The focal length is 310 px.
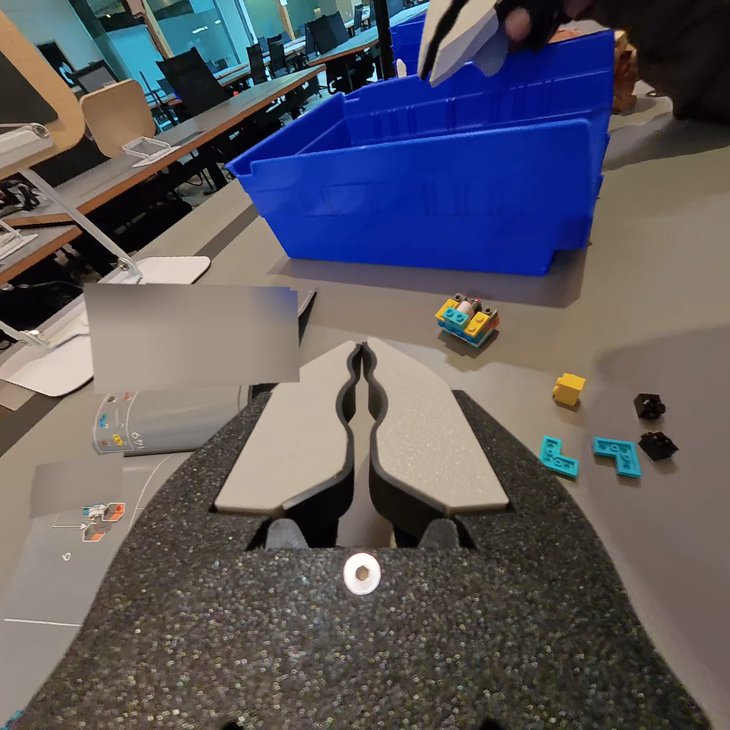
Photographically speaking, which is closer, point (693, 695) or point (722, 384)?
point (693, 695)

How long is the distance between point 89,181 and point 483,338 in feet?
7.150

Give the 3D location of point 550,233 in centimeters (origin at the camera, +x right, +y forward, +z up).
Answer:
(12.3, 20.3, 8.7)

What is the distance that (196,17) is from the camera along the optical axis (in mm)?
4989

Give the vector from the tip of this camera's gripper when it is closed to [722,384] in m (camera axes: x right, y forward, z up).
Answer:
(0.182, 0.011, -0.019)

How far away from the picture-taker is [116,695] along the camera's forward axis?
3.8 cm

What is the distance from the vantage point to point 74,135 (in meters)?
0.351

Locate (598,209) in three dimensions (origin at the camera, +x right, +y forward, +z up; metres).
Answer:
(0.208, 0.272, 0.138)

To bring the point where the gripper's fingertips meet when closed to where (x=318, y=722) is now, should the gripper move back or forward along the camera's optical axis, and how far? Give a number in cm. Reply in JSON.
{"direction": "back", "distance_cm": 10.8}

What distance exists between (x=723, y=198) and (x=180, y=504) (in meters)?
0.401

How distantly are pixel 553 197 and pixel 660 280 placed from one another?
100 mm

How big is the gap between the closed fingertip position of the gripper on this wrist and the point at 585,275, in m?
0.192

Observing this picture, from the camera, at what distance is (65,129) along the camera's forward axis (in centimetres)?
34.4

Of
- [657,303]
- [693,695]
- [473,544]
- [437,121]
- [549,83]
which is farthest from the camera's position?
[437,121]

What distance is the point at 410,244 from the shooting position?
26.2 centimetres

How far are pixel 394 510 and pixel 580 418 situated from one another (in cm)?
14.0

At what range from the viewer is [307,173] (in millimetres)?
249

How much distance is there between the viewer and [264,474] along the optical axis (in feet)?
0.229

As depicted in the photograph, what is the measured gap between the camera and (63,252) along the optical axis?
2.064m

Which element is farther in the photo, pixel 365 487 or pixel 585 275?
pixel 585 275

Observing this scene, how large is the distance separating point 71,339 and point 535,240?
0.476 metres

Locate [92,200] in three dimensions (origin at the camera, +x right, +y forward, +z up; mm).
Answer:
(-1134, 1276, 684)

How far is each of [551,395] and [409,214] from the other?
6.51 inches

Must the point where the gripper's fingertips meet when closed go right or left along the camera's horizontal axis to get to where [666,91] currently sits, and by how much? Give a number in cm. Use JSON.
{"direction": "right", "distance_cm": 29.3}

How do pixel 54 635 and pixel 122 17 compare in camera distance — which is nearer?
pixel 54 635

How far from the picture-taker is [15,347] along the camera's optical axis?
0.377 meters

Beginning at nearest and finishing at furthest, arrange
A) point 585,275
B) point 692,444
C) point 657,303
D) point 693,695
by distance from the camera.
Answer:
point 693,695, point 692,444, point 657,303, point 585,275
